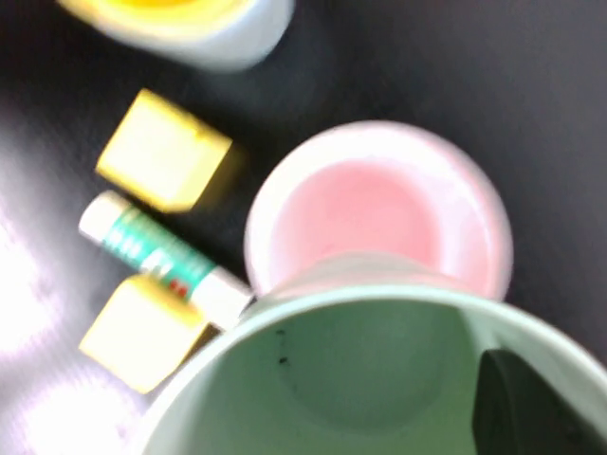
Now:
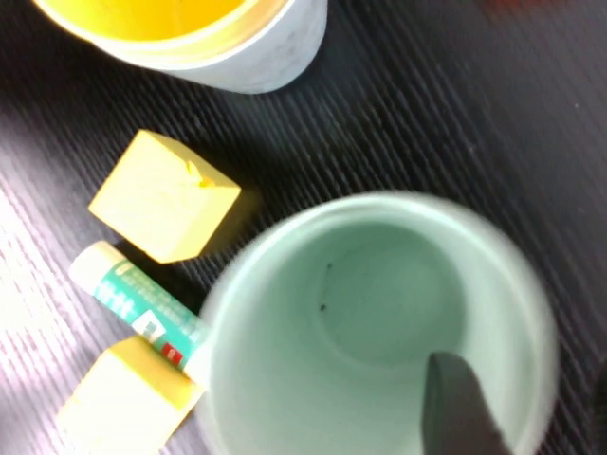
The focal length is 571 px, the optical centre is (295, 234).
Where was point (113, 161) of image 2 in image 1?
[115, 122]
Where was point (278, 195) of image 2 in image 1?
[261, 149]
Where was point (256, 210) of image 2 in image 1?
[243, 164]
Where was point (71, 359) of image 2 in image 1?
[82, 304]
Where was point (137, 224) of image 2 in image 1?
[144, 173]
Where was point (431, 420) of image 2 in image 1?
on the gripper
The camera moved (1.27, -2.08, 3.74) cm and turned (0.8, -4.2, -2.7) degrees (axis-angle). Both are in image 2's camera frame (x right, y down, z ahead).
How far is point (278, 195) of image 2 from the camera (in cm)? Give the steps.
Same point in image 1: (261, 149)
Lens distortion: small
Corrected for the turn = (261, 149) rotated by (-0.8, 4.2, 2.7) degrees = (307, 157)
Shift in y = 157 − 195 = -38 px
Pixels from centre = 157 − 234 = -77 px
Depth = (focal length × move down − pixels from centre × move ahead) / shift = (571 × (-2.08) − (-77) × 3.74) / (-38) = (-1187.68 − (-287.98)) / (-38) = -899.7 / (-38) = 23.7 cm
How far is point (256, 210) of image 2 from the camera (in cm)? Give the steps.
Same point in image 1: (243, 164)
Lens distortion: small
Corrected for the turn = (243, 164) rotated by (-0.8, 4.2, 2.7) degrees = (288, 171)
Shift in y = 171 − 210 = -39 px
Pixels from centre = 171 − 234 = -63 px
Depth = (focal length × move down − pixels from centre × move ahead) / shift = (571 × (-2.08) − (-63) × 3.74) / (-39) = (-1187.68 − (-235.62)) / (-39) = -952.06 / (-39) = 24.4 cm
